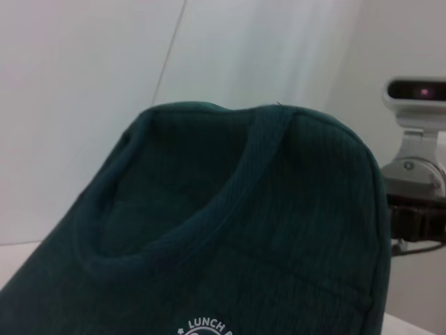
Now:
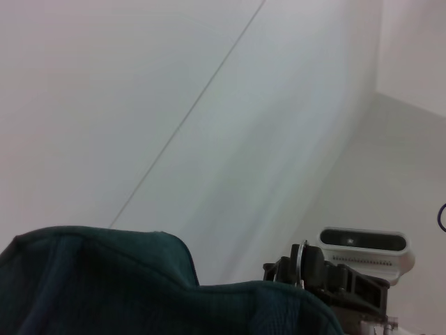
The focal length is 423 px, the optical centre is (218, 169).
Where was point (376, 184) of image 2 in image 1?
[411, 16]
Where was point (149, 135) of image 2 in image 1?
[157, 20]
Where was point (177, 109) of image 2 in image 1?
out of view
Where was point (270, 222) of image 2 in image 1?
[305, 85]
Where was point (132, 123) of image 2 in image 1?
[135, 9]
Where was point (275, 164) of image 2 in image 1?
[298, 20]
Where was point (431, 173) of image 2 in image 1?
out of view
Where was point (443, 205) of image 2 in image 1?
out of view
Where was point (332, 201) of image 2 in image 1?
[366, 47]
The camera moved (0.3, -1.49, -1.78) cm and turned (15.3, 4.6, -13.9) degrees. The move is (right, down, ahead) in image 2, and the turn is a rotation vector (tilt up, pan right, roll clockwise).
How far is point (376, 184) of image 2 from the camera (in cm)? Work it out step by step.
Match in image 1: (411, 16)
Lens distortion: small
Without the rotation = (411, 16) rotated by (-15.3, -4.6, 13.9) degrees = (380, 179)
Disparity in y = 179 - 184 = -5 px, too small to triangulate
Depth by eye ~ 158.4 cm
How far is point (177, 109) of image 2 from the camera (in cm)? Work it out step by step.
Match in image 1: out of view, so can't triangulate
Depth by eye ~ 64.8 cm
